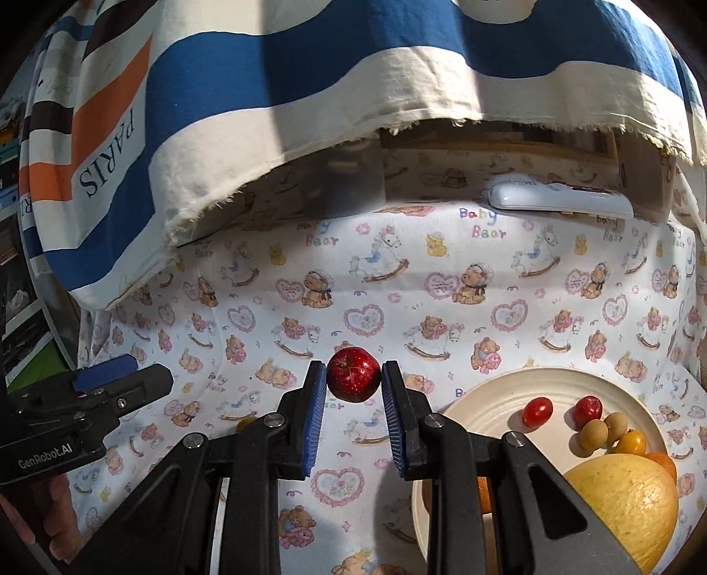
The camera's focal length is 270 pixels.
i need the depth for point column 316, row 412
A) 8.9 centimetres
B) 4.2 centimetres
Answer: A
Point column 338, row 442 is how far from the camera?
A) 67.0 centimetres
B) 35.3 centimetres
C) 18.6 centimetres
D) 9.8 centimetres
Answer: C
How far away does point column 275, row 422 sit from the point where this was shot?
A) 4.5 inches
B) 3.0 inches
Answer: B
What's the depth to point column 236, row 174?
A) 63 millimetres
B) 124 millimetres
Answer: B
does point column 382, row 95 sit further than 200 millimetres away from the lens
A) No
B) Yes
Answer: A
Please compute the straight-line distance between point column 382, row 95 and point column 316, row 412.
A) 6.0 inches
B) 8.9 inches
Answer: A
